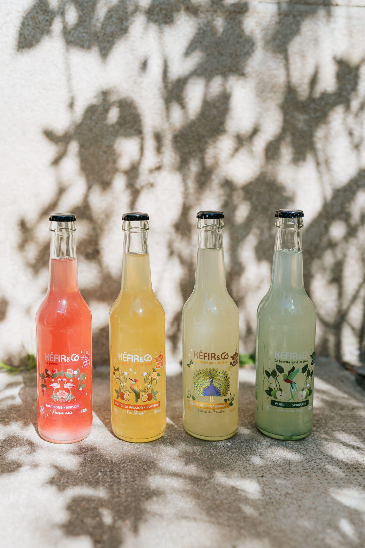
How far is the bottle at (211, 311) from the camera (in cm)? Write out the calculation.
Opposite edges: (211, 210), (209, 439)
Actual size ~ 24.6 cm
Size in the image = sqrt((211 - 209)**2 + (439 - 210)**2) = 229 px
Focal length ~ 530 px
Depth = focal length * actual size / size in the image = 530 * 24.6 / 229 = 56.9 cm
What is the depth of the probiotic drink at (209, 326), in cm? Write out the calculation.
Opposite edges: (211, 210), (209, 440)
Actual size ~ 24.7 cm
Size in the image = sqrt((211 - 209)**2 + (440 - 210)**2) = 230 px
Depth = focal length * actual size / size in the image = 530 * 24.7 / 230 = 56.9 cm
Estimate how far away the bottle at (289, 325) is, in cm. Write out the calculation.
Opposite edges: (289, 209), (282, 439)
Actual size ~ 24.5 cm
Size in the image = sqrt((289 - 282)**2 + (439 - 209)**2) = 230 px
Depth = focal length * actual size / size in the image = 530 * 24.5 / 230 = 56.5 cm
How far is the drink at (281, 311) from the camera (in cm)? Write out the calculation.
Opposite edges: (288, 209), (284, 439)
Actual size ~ 24.6 cm
Size in the image = sqrt((288 - 284)**2 + (439 - 209)**2) = 230 px
Depth = focal length * actual size / size in the image = 530 * 24.6 / 230 = 56.7 cm
